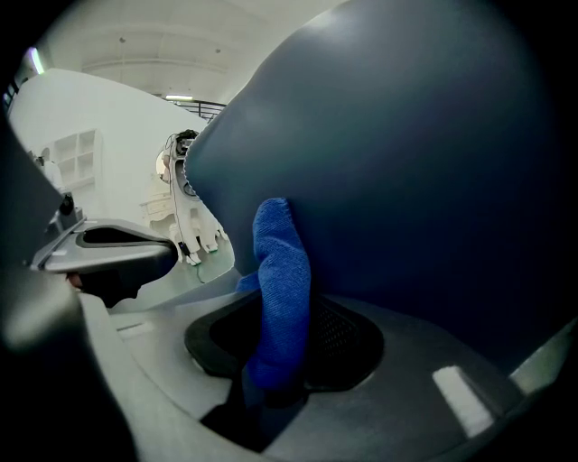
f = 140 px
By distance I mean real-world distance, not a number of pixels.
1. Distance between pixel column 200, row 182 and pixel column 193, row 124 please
2.63 m.
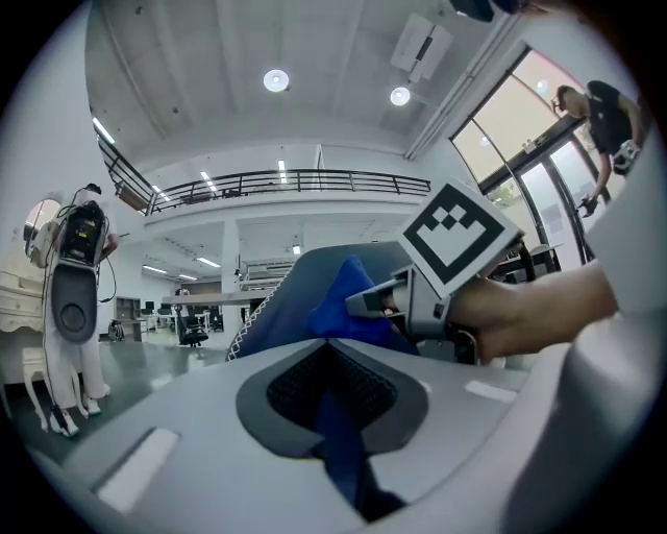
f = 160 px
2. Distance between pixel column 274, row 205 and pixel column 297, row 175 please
1.07 m.
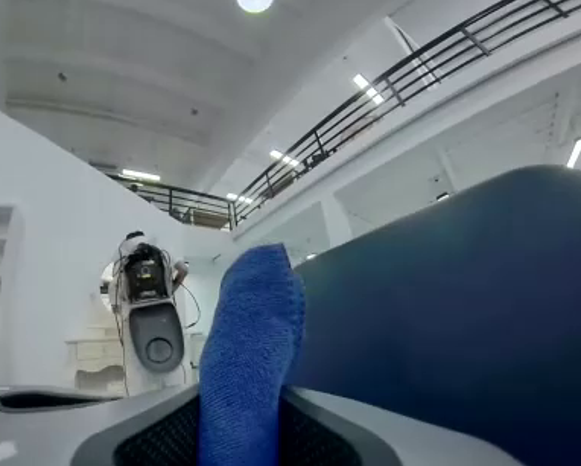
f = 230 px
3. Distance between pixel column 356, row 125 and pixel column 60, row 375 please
4.49 m.
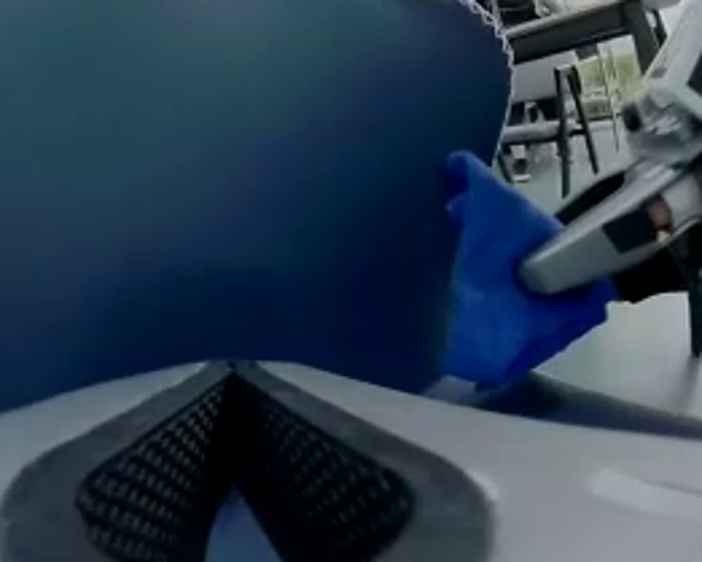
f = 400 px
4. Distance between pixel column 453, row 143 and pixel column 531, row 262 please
0.09 m.
